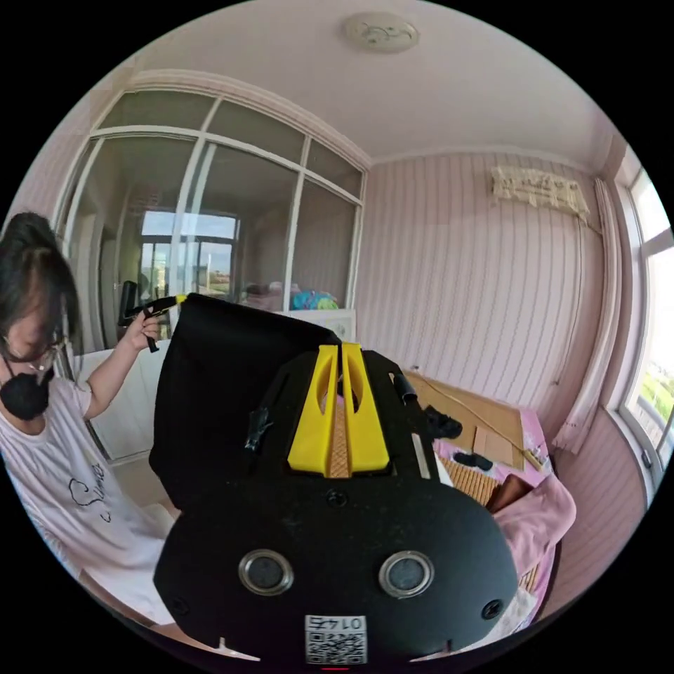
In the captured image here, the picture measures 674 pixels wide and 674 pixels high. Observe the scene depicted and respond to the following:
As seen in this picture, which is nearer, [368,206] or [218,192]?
[218,192]

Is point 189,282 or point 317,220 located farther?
point 317,220

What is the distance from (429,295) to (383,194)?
139.1 cm

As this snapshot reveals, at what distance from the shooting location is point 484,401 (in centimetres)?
147.4

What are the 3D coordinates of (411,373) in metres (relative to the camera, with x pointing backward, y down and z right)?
(-2.044, 0.328, 0.814)

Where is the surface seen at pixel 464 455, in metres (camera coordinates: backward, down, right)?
(-0.917, 0.673, 0.768)

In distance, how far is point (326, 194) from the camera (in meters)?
1.83

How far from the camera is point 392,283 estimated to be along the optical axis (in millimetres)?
2151

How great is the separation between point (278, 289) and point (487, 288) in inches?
80.08

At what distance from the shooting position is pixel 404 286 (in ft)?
6.75

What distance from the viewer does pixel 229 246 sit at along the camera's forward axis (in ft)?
4.57

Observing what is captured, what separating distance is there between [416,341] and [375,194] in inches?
75.09

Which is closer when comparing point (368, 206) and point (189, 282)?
point (189, 282)

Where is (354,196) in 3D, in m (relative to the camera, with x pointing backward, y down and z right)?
(-2.082, -1.863, 0.231)

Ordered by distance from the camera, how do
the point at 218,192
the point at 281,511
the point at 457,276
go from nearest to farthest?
1. the point at 281,511
2. the point at 218,192
3. the point at 457,276

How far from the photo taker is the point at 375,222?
2.13 meters

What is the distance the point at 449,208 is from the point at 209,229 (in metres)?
2.26

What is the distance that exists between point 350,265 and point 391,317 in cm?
83.4

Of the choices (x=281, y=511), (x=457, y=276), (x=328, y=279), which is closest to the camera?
(x=281, y=511)

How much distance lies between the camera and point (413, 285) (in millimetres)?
1984

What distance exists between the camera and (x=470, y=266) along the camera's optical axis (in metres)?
1.56

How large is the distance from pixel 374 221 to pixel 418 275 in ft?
2.95

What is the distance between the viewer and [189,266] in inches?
47.11
